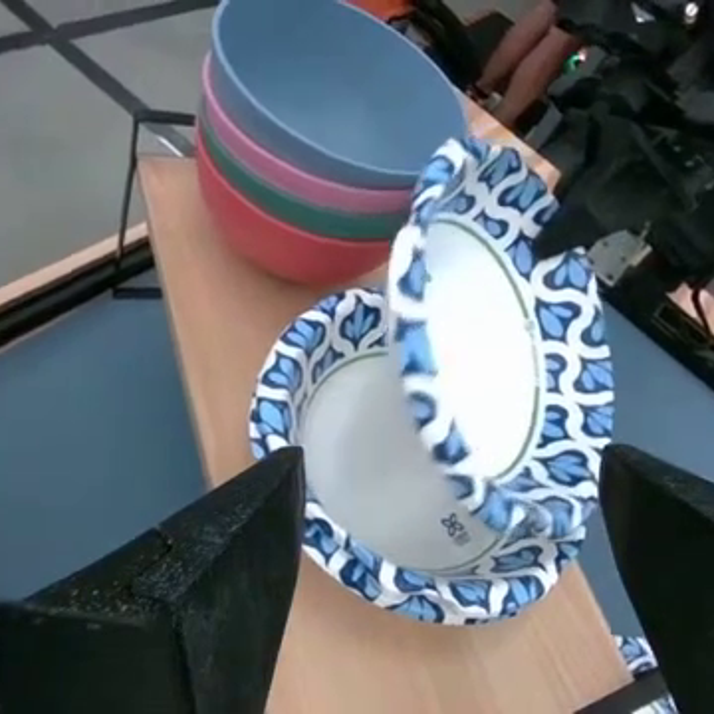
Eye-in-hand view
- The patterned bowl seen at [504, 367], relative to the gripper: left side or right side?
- Right.
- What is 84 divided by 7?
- 12
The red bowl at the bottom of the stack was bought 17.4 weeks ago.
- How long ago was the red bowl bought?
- 17.4 weeks ago
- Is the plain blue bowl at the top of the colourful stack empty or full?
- Empty
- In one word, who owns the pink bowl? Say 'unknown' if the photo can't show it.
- Unknown
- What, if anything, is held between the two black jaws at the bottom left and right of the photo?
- The jaws are open and don't appear to be gripping anything.
